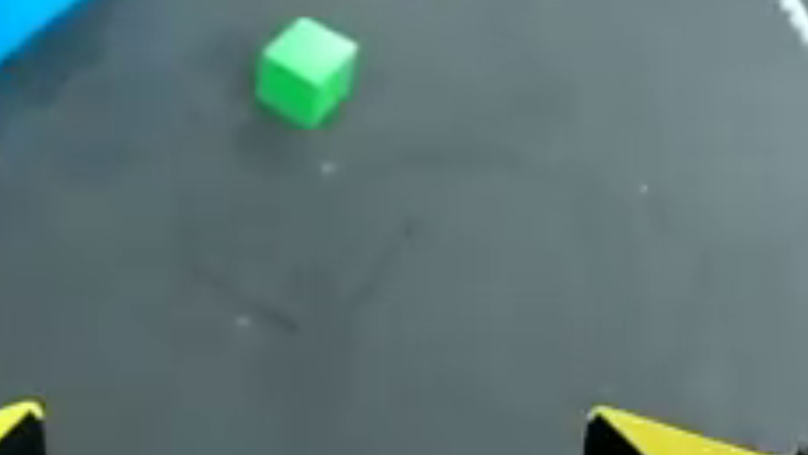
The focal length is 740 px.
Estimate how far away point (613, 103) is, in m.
0.355
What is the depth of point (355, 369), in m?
0.258
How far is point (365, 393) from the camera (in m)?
0.253
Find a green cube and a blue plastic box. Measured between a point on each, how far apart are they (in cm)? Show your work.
Green cube: pixel (309, 68), depth ~ 30.3 cm
Blue plastic box: pixel (5, 8), depth ~ 30.3 cm
Offset across the image ~ 13.8 cm
Depth offset = 30.3 - 30.3 = 0.0 cm
Total distance = sqrt(offset across the image**2 + depth offset**2) = sqrt(13.8**2 + 0.0**2) = 13.8 cm
